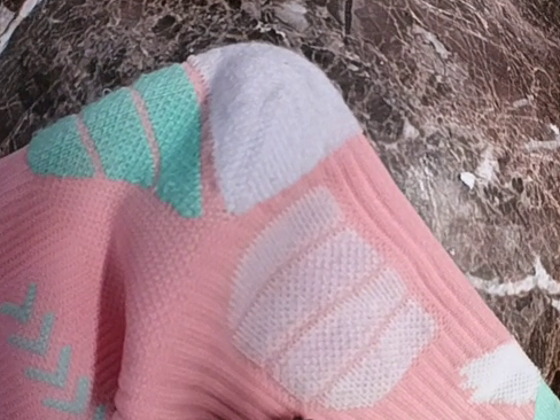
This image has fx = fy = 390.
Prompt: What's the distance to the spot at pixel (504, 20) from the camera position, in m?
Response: 0.132

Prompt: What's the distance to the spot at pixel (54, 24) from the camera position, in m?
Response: 0.100

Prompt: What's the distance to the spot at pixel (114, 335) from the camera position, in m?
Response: 0.083

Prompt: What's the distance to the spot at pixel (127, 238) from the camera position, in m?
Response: 0.081

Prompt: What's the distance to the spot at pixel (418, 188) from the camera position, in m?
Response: 0.112

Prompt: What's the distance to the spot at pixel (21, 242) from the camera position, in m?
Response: 0.079

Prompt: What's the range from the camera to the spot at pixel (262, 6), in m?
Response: 0.112

